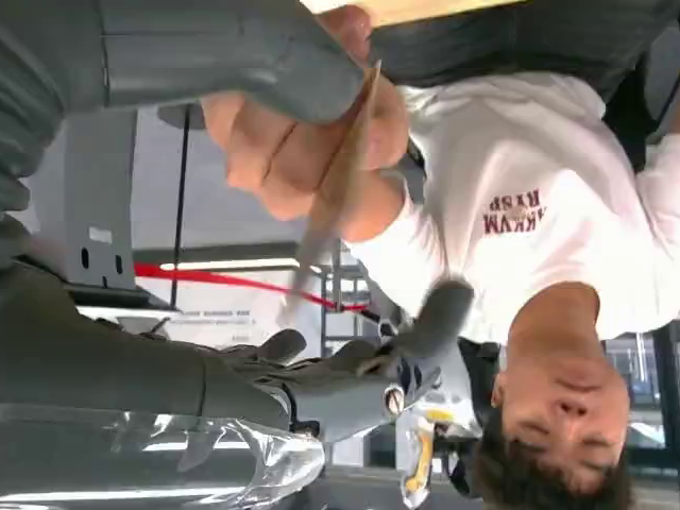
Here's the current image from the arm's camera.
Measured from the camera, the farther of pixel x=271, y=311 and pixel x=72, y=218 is pixel x=271, y=311.
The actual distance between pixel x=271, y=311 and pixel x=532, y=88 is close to 4875 mm.
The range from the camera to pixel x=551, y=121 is 729 mm.
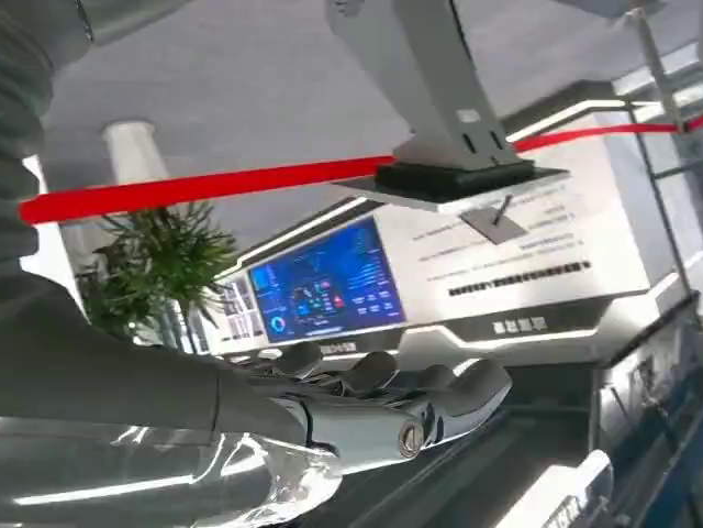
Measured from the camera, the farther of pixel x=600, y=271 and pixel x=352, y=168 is pixel x=600, y=271.
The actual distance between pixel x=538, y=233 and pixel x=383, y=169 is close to 4787 mm.
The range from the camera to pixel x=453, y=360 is 6515 mm.
